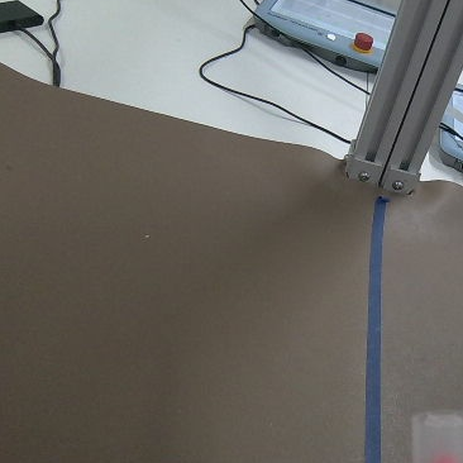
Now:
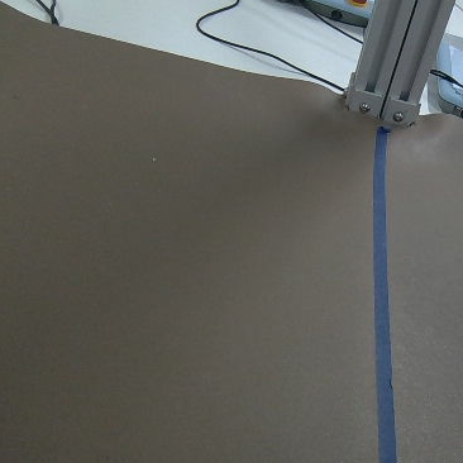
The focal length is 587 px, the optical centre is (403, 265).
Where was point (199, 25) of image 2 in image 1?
[202, 71]
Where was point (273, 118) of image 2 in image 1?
[271, 187]
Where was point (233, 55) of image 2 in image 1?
[235, 105]
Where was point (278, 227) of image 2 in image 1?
[270, 310]
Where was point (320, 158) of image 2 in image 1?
[316, 232]
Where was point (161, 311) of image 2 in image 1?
[144, 410]
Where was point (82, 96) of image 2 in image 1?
[77, 166]
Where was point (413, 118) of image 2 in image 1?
[412, 186]
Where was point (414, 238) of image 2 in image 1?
[409, 320]
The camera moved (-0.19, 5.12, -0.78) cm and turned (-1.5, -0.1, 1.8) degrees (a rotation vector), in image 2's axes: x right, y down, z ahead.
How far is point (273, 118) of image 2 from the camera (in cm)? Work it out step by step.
Match in image 1: (271, 187)
Lens distortion: small
With the camera's turn undone = (271, 187) rotated by (1.5, 0.1, -1.8) degrees = (269, 176)
Shift in y = 176 - 118 = 58 px
Pixels from centre = 176 - 265 = -89 px
Depth = (focal length * move down - pixels from centre * move ahead) / shift = (587 * 5.12 - (-89) * (-0.78)) / 58 = (3005.44 - 69.42) / 58 = 2936.02 / 58 = 50.6 cm
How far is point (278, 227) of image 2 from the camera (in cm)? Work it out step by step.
Match in image 1: (270, 310)
Lens distortion: small
With the camera's turn undone = (270, 310) rotated by (1.5, 0.1, -1.8) degrees = (273, 299)
Shift in y = 299 - 227 = 72 px
Pixels from centre = 299 - 265 = 34 px
Depth = (focal length * move down - pixels from centre * move ahead) / shift = (587 * 5.12 - 34 * (-0.78)) / 72 = (3005.44 - (-26.52)) / 72 = 3031.96 / 72 = 42.1 cm
